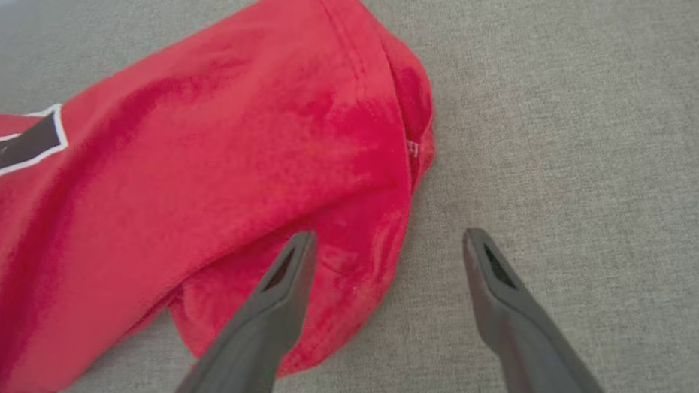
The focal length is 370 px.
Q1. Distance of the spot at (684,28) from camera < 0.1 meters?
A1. No.

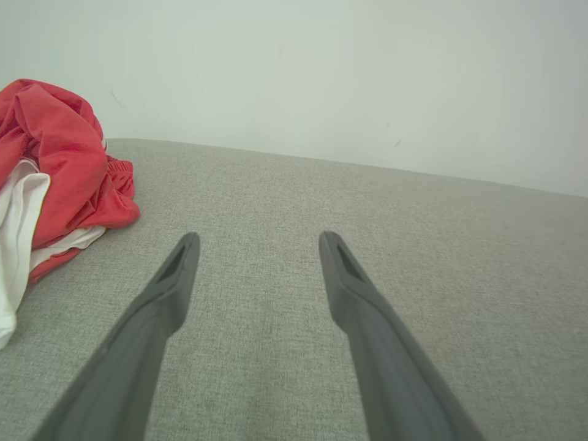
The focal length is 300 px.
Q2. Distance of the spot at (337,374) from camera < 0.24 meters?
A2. Yes.

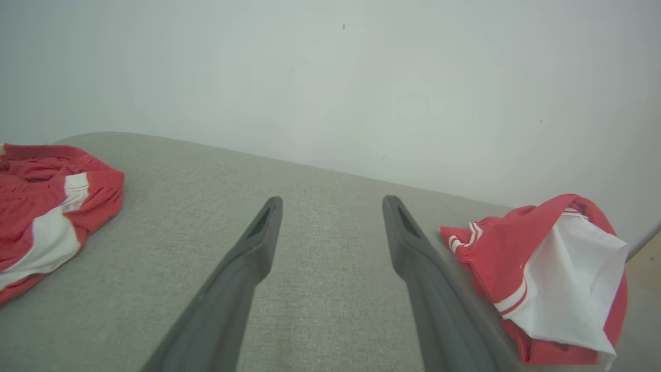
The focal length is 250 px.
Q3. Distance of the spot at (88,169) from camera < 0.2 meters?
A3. No.

